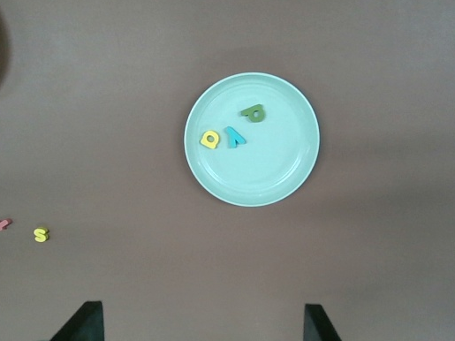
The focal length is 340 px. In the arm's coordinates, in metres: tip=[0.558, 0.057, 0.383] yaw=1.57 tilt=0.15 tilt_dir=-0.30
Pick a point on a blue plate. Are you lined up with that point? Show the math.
Blue plate: pixel (261, 159)
Spot straight below the gripper: (230, 162)
Offset right in the image ≈ 0.047 m
Offset up in the image ≈ 0.003 m
Image right, in the arm's axes = (cos(yaw), sin(yaw)) = (cos(1.57), sin(1.57)) = (0.001, 1.000)
Image up, in the arm's axes = (-sin(yaw), cos(yaw)) = (-1.000, 0.001)
Move = offset right * image right + offset up * image up = 0.047 * (0.001, 1.000) + 0.003 * (-1.000, 0.001) = (-0.003, 0.047) m
Target = tip + move = (0.558, 0.057) + (-0.003, 0.047) = (0.555, 0.104) m
Length of the move = sqrt((-0.003)^2 + 0.047^2) = 0.047 m
Lined up (within 0.02 m)? 0.047 >= 0.02, so no
